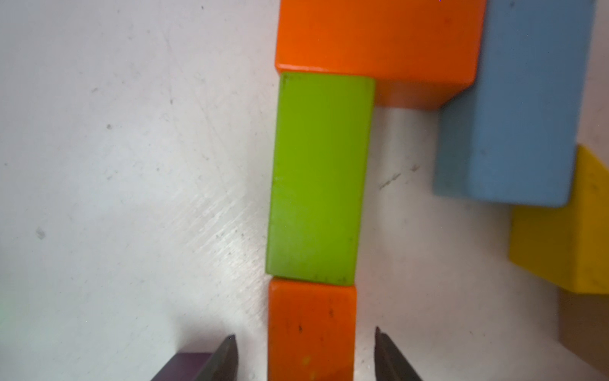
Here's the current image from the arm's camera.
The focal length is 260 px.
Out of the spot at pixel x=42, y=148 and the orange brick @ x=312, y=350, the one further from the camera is the spot at pixel x=42, y=148.
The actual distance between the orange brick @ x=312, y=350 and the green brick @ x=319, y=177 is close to 0.05 meters.
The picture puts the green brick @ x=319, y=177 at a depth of 0.08 meters.
